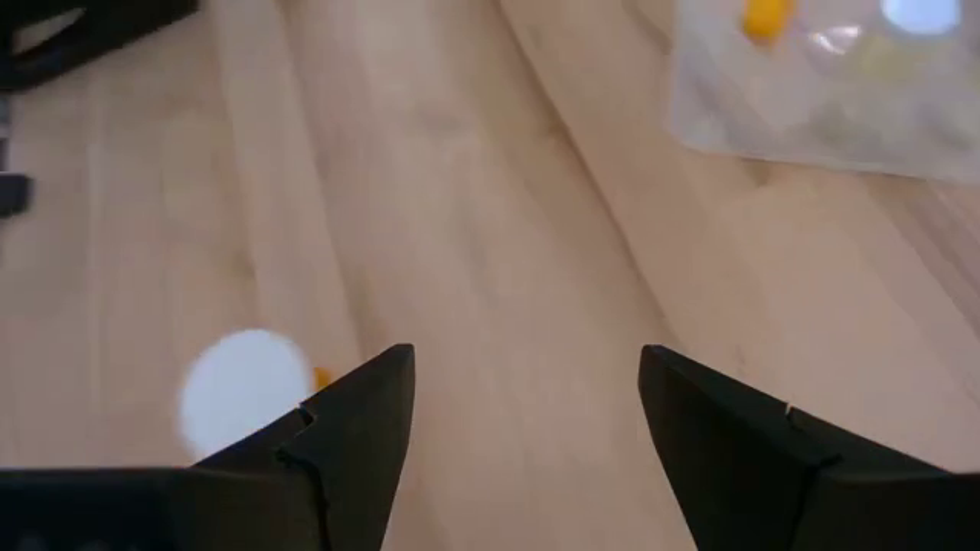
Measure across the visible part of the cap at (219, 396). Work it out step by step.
True size ≈ 4.9 cm
Opposite edges: (177, 423), (298, 348)
Size in the image = sqrt((298 - 177)^2 + (423 - 348)^2) = 142 px
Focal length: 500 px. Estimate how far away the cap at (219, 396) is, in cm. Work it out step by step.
Depth = focal length * true size / size in the image = 500 * 4.9 / 142 = 17.3 cm
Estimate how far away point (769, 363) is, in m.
0.222
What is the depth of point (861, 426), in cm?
20.7
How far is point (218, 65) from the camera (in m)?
0.350
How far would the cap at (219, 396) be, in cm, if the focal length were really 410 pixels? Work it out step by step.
Depth = focal length * true size / size in the image = 410 * 4.9 / 142 = 14.1 cm
